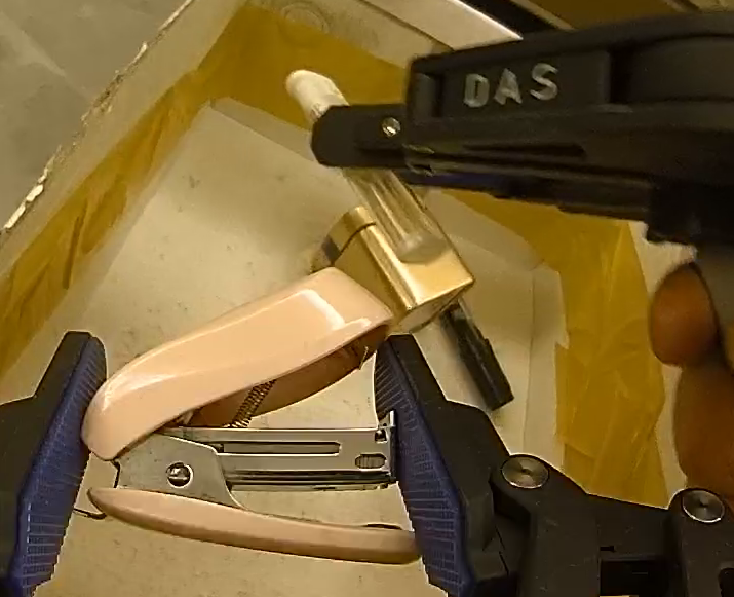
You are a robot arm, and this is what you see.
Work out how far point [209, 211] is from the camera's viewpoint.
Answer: 30 centimeters
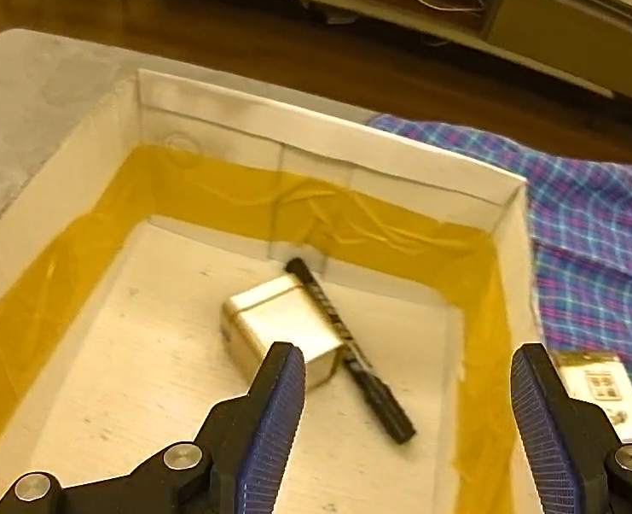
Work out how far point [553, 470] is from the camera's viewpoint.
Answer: 8 centimeters
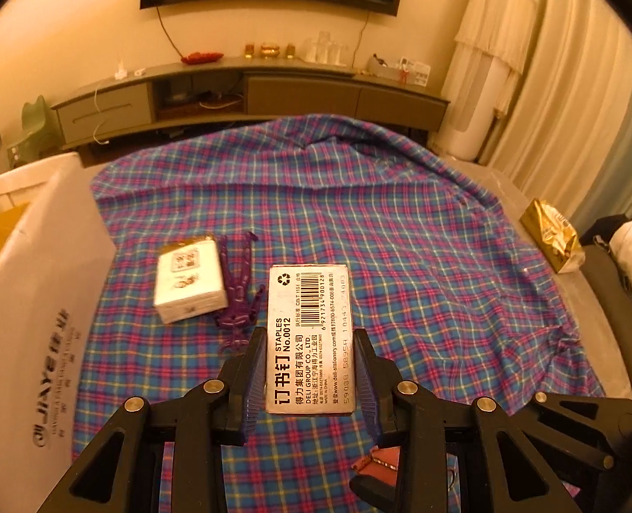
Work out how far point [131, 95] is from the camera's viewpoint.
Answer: 94 centimeters
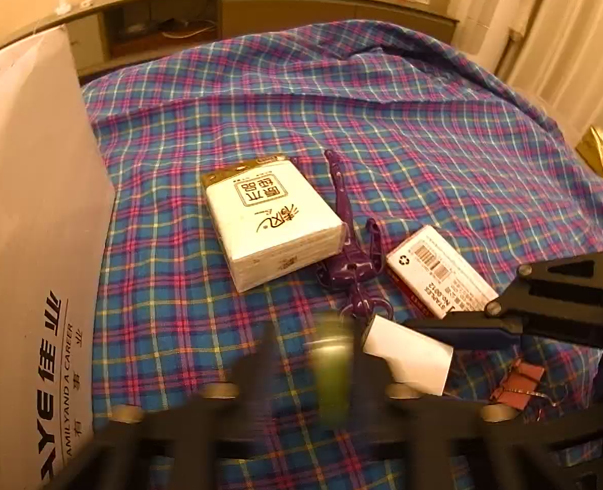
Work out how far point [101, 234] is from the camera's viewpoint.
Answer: 16 centimeters
